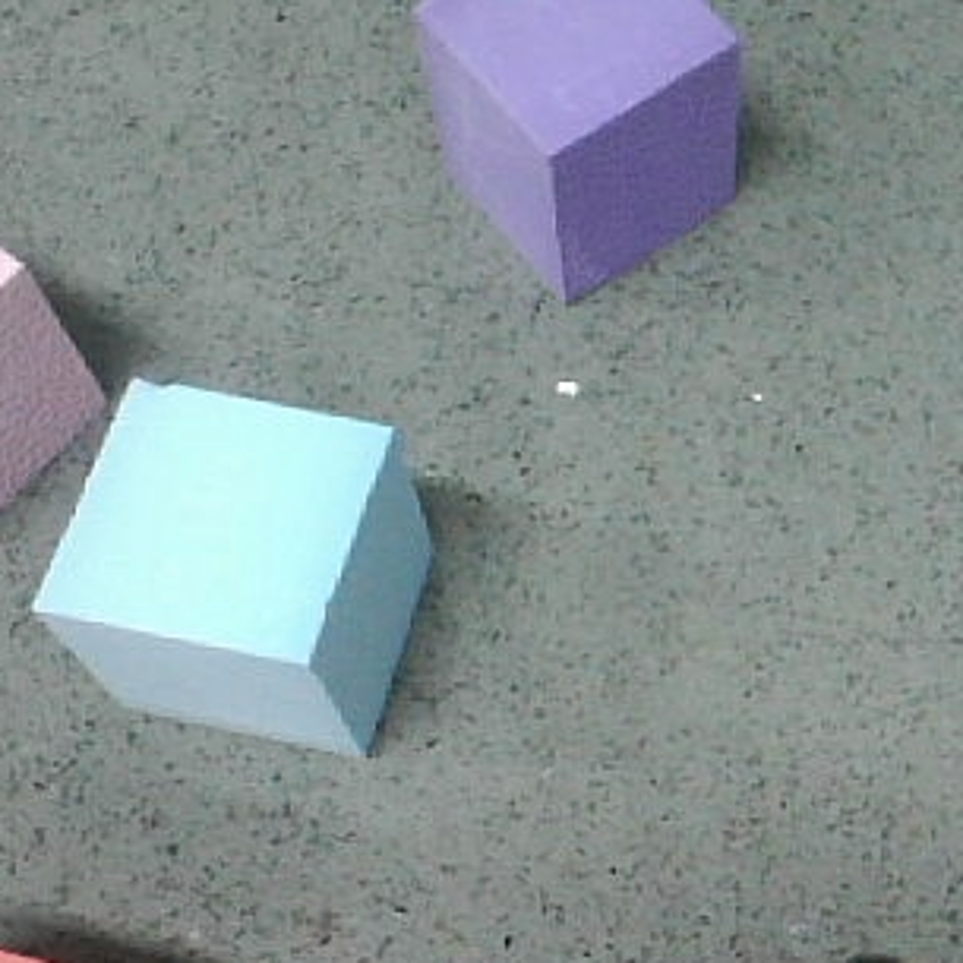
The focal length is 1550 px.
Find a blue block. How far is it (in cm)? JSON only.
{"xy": [238, 569], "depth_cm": 33.1}
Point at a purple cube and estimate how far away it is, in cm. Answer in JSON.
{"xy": [582, 74], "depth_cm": 38.6}
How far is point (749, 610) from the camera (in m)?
0.395
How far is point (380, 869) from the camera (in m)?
0.368
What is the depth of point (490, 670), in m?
0.388
